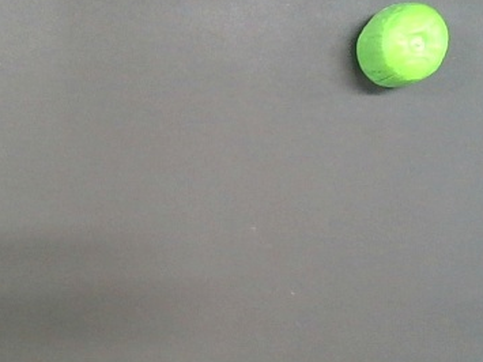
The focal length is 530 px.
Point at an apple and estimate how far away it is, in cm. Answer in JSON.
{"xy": [403, 42], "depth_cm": 44.5}
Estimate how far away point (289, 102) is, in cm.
52.0
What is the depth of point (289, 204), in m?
0.545
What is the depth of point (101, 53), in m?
0.508
